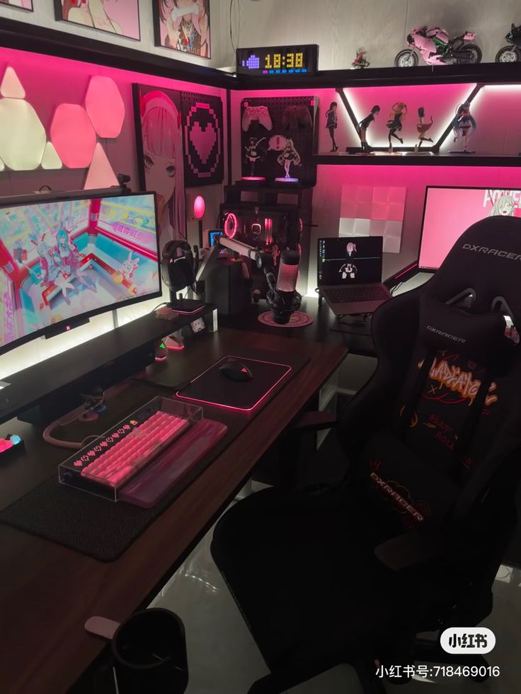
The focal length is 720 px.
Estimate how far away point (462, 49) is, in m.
2.424
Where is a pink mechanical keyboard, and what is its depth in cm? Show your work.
Location: (135, 449)
Edge pixels: (90, 479), (182, 418)
Size in the image = √((182 - 90)² + (479 - 418)²) = 110 px
Physical size ≈ 26.0 cm
Depth = focal length × physical size / size in the image = 720 × 26.0 / 110 = 170.2 cm
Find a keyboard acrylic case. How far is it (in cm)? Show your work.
Location: (127, 447)
Edge pixels: (68, 485), (195, 406)
Size in the image = √((195 - 68)² + (485 - 406)²) = 150 px
Physical size ≈ 35.4 cm
Depth = focal length × physical size / size in the image = 720 × 35.4 / 150 = 169.9 cm
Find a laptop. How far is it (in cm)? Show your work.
Location: (352, 274)
Edge pixels: (344, 236), (359, 313)
Size in the image = √((359 - 344)² + (313 - 236)²) = 78 px
Physical size ≈ 28.4 cm
Depth = focal length × physical size / size in the image = 720 × 28.4 / 78 = 262.2 cm
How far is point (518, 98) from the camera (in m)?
2.408
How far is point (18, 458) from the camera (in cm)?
171.3
